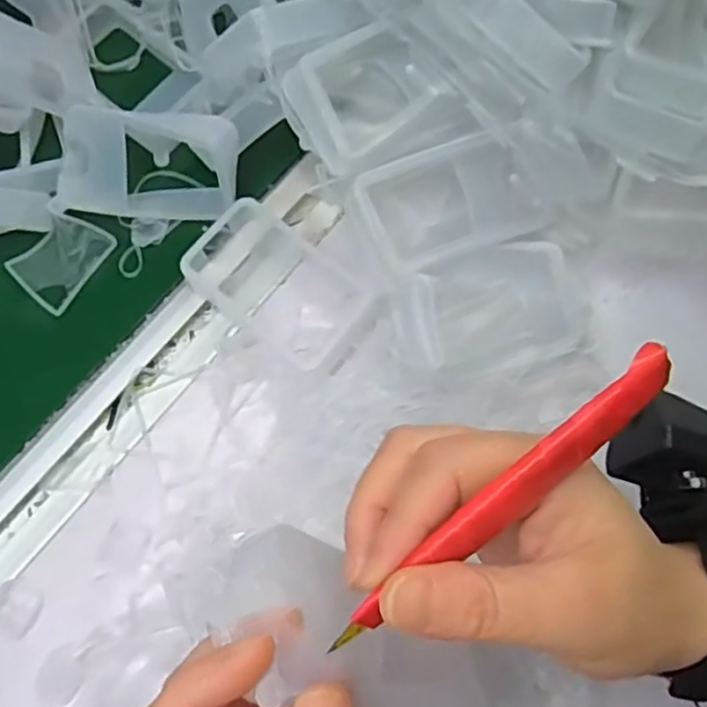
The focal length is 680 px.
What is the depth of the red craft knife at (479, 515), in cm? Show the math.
Edge pixels: (334, 651), (668, 356)
Real size across the line of sight ≈ 11.7 cm
Size in the image = √((668 - 334)² + (651 - 356)²) = 446 px
Distance = focal length · real size / size in the image = 680 · 11.7 / 446 = 17.8 cm
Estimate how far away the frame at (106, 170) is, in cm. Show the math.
Edge pixels: (62, 157), (236, 172)
Real size across the line of sight ≈ 9.4 cm
Size in the image = √((236 - 62)² + (172 - 157)²) = 175 px
Distance = focal length · real size / size in the image = 680 · 9.4 / 175 = 36.5 cm
